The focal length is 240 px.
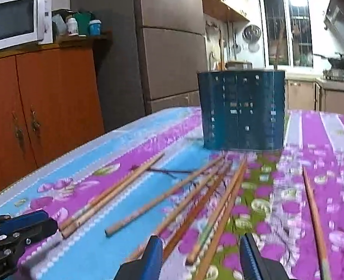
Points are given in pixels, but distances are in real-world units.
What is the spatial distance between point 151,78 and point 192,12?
551mm

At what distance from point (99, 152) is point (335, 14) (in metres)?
2.670

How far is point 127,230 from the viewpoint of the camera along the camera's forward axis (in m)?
0.230

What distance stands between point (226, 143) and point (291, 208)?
0.657ft

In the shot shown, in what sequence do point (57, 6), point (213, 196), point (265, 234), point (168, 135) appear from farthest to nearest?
point (57, 6)
point (168, 135)
point (213, 196)
point (265, 234)

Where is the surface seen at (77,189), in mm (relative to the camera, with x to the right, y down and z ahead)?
(-149, 70, 348)

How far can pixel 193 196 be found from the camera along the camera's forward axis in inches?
10.74

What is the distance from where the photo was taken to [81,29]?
98.6 centimetres

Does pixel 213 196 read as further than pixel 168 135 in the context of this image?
No

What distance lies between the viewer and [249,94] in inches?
14.26

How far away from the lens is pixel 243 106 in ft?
1.228

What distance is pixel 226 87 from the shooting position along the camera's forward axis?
376mm

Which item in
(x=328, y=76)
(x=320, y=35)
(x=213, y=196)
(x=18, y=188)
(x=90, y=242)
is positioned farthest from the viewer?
(x=320, y=35)

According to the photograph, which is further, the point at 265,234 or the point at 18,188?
the point at 18,188

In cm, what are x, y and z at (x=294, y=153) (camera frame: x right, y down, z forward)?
(20.5, 1.7, 36.4)

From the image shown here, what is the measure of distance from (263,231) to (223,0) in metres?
2.643

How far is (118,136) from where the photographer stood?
0.628m

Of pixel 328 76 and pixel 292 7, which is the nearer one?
pixel 328 76

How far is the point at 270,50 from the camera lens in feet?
10.841

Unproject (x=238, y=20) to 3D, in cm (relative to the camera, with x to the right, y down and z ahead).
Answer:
(91.2, -181.8, 316.3)

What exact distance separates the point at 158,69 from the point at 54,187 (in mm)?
840

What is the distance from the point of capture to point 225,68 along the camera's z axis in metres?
3.074

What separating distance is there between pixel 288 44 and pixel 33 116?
350.0 cm
